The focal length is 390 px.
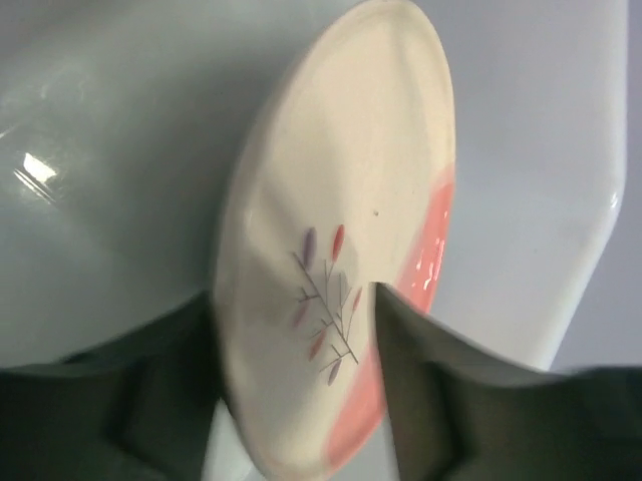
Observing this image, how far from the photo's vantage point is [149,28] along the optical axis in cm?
16.7

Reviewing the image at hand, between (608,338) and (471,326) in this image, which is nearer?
(471,326)

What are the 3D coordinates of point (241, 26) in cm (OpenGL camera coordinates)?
(-4.0, 11.0, -19.7)

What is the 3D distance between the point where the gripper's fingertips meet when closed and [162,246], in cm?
8.4

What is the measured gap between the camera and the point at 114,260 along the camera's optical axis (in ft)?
0.579

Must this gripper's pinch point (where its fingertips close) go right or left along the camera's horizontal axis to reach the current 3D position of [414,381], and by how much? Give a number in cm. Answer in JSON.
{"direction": "right", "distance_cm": 2.5}

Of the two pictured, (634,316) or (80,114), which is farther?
(634,316)

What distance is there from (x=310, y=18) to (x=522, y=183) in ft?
0.669

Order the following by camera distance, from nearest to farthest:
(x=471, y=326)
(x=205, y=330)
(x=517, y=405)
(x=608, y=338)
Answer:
(x=517, y=405), (x=205, y=330), (x=471, y=326), (x=608, y=338)

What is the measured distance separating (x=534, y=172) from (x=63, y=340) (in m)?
0.321

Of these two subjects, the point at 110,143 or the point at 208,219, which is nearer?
the point at 110,143

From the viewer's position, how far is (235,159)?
0.688 feet

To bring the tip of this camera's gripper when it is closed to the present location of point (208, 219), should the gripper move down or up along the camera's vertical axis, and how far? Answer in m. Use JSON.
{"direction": "up", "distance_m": 0.030}

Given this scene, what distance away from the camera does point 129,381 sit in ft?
0.219

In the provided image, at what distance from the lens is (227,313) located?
115mm

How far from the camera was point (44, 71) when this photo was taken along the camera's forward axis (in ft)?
0.475

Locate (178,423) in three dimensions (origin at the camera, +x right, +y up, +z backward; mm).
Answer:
(-32, -41, -89)

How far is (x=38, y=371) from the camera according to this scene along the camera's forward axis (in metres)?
0.061

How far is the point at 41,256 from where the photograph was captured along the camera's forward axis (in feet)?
0.514

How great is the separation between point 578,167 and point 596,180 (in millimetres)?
16

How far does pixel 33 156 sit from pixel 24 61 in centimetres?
3.4

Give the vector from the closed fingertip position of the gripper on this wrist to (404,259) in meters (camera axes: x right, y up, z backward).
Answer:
(0.053, 0.009, -0.069)

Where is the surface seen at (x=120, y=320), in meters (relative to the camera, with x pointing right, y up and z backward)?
(-0.094, -0.036, -0.184)

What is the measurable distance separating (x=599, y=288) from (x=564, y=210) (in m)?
0.224

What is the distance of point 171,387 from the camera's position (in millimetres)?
85

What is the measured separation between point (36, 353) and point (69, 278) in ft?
0.111

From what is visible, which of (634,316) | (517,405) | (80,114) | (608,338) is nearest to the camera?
(517,405)
